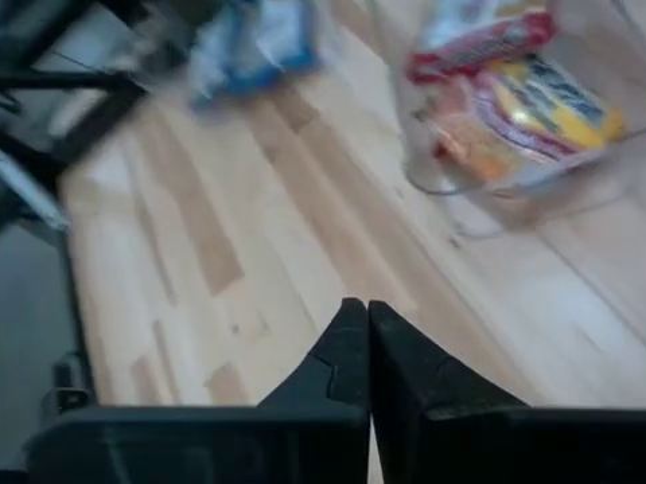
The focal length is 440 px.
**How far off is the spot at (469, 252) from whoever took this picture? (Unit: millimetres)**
370

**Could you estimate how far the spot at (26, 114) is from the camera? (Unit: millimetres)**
769

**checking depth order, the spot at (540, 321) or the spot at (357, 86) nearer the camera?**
spot at (540, 321)

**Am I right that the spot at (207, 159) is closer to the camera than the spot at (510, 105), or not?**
No

